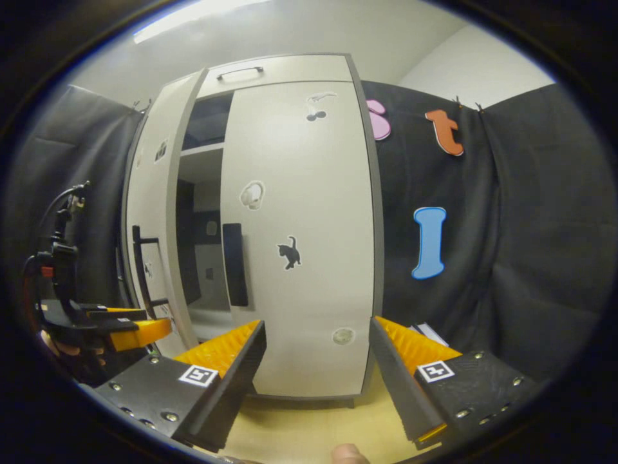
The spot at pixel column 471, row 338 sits 27.5 in from the camera.
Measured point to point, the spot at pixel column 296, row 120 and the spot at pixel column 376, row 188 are 7.7 in apart.
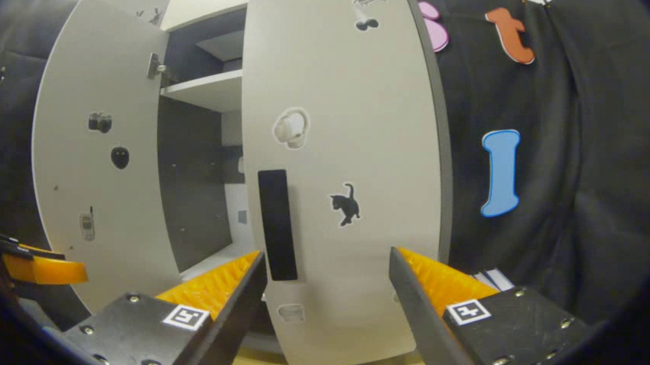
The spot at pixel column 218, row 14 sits 13.1 in from the camera.
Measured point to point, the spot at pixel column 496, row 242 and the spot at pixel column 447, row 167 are 24.3 in apart.
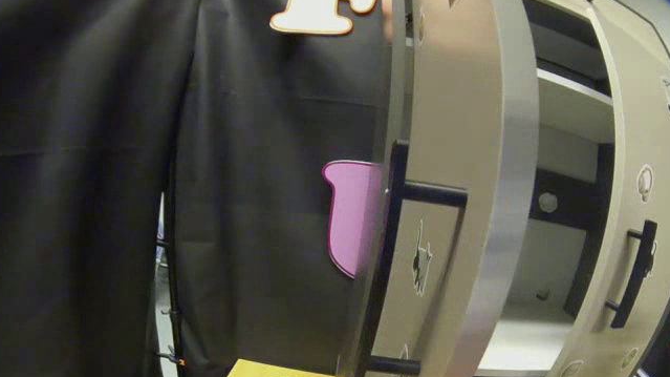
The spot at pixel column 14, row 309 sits 10.8 in from the camera.
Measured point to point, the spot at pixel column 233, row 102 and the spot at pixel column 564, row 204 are 28.9 in apart.
